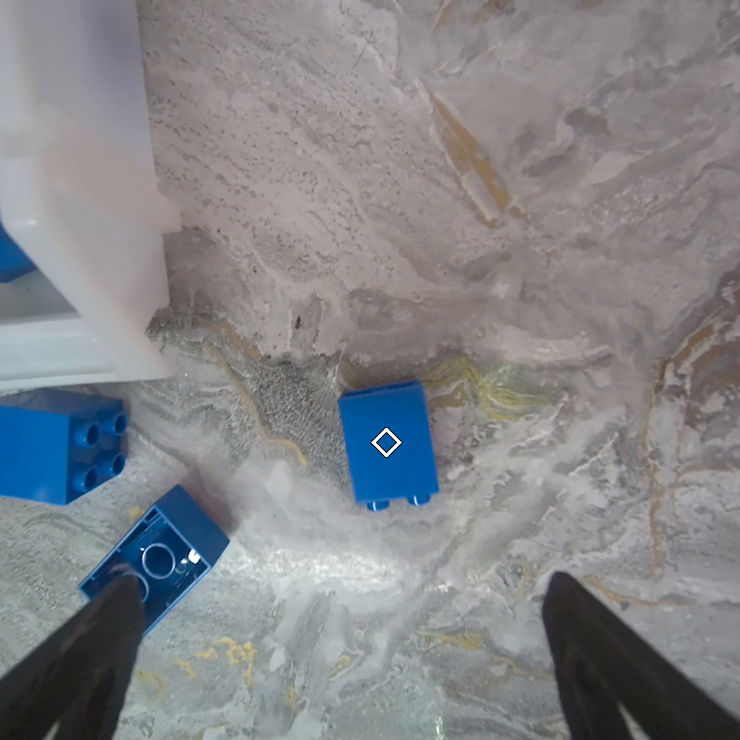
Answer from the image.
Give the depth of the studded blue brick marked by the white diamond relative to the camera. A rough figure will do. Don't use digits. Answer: fifteen centimetres
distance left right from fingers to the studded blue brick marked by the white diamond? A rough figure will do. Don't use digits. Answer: right two centimetres
